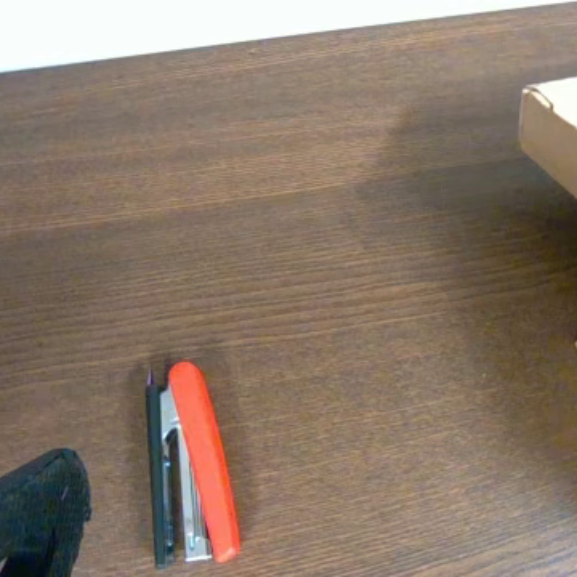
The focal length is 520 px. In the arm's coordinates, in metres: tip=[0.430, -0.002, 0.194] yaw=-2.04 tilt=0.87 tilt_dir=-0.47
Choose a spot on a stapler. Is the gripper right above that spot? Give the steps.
Stapler: pixel (185, 439)
Where the gripper would land: (337, 503)
Gap right in the image ≈ -0.081 m
Gap up in the image ≈ 0.030 m
Image right, in the arm's axes = (cos(yaw), sin(yaw)) = (cos(-2.04), sin(-2.04)) = (-0.452, -0.892)
Image up, in the arm's axes = (-sin(yaw), cos(yaw)) = (0.892, -0.452)
Move = gap right × image right + gap up × image up = -0.081 × (-0.452, -0.892) + 0.030 × (0.892, -0.452) = (0.063, 0.059) m
Goal = tip + move = (0.430, -0.002) + (0.063, 0.059) = (0.493, 0.057) m
Distance to move = √(0.063² + 0.059²) = 0.086 m
Lined up (within 0.02 m)? 0.086 ≥ 0.02, so no
